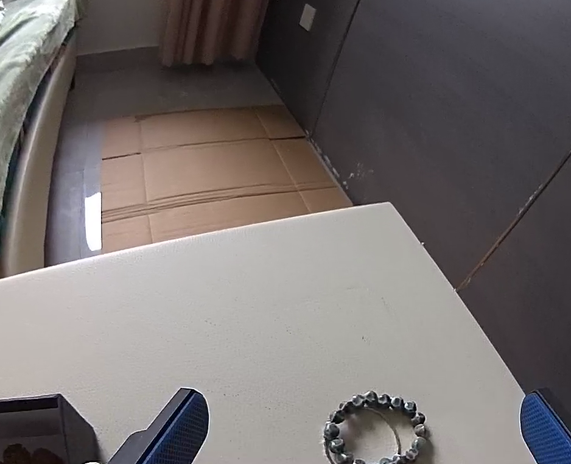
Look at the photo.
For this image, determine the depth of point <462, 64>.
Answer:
Looks like 62.9 centimetres.
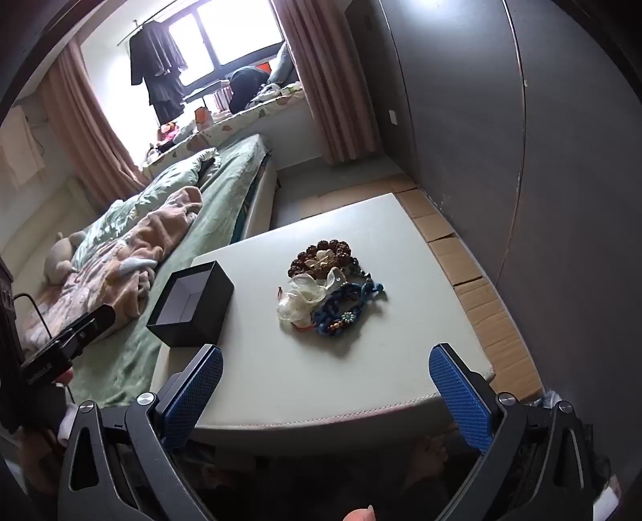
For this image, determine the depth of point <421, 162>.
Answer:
Looks like 103.4 centimetres.
